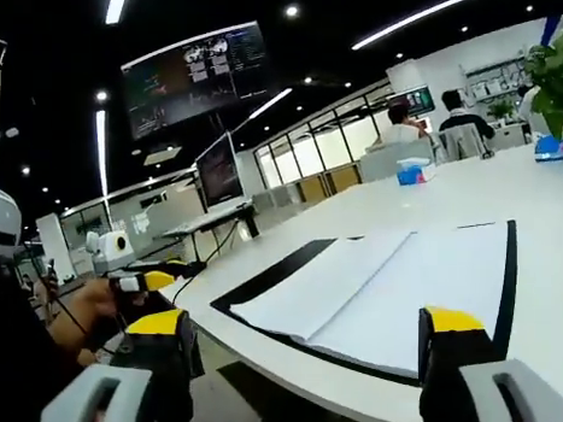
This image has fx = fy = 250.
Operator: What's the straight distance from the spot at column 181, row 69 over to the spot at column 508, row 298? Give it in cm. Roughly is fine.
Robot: 111cm
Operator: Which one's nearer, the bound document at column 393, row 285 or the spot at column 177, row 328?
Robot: the spot at column 177, row 328
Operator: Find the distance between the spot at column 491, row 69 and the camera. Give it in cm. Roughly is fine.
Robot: 293cm
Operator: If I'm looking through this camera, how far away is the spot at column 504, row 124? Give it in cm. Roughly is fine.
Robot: 185cm
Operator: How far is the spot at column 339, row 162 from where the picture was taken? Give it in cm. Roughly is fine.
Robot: 542cm
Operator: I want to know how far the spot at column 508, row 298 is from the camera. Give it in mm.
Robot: 162mm
